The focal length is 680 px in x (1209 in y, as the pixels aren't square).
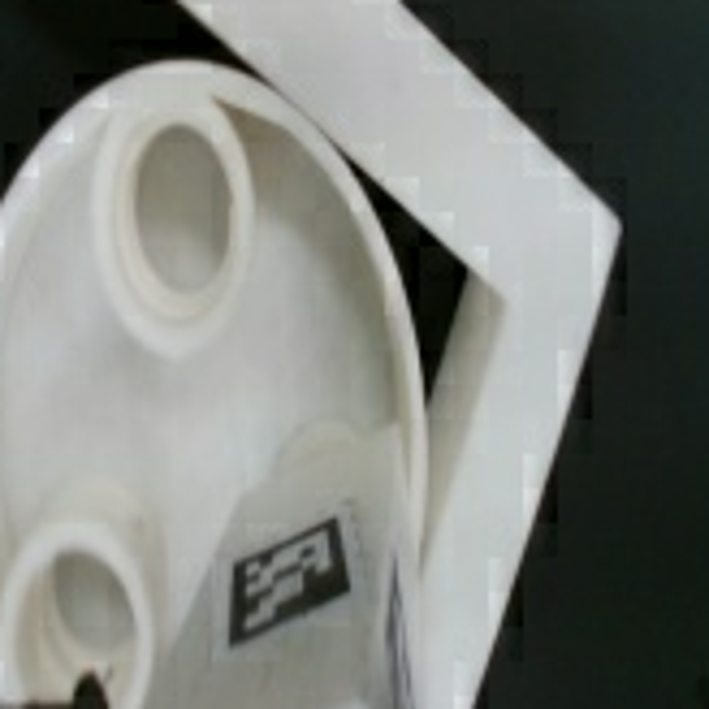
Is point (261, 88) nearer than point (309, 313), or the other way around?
point (261, 88)

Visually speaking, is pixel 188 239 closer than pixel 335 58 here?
No

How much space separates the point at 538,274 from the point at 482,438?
0.02 metres

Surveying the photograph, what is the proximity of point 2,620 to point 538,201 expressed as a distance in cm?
12.8

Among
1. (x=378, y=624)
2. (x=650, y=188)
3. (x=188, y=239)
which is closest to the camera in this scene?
(x=378, y=624)

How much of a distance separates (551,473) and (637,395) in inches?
1.07

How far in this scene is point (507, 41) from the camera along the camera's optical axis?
6.87 inches

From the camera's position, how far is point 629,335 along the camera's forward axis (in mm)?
189

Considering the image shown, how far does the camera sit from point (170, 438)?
0.550 ft

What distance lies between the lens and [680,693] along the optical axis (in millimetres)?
205

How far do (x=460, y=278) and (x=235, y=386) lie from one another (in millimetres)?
60

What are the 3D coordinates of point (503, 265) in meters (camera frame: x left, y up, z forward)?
(-0.033, 0.011, 0.152)

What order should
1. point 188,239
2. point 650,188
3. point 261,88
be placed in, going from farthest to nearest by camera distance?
point 650,188, point 188,239, point 261,88

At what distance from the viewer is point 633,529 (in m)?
0.20

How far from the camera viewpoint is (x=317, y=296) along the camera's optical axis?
0.549ft

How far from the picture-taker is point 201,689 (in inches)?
3.89

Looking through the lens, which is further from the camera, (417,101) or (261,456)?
(261,456)

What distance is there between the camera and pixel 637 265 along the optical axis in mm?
187

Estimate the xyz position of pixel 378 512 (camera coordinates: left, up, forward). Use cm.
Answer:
(-0.4, -1.4, 11.1)

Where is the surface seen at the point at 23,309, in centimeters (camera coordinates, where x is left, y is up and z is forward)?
(7.6, 0.6, 15.8)

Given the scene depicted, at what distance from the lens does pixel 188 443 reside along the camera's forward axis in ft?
0.55

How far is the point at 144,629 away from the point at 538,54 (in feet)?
0.41

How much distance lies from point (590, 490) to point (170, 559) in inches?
4.53
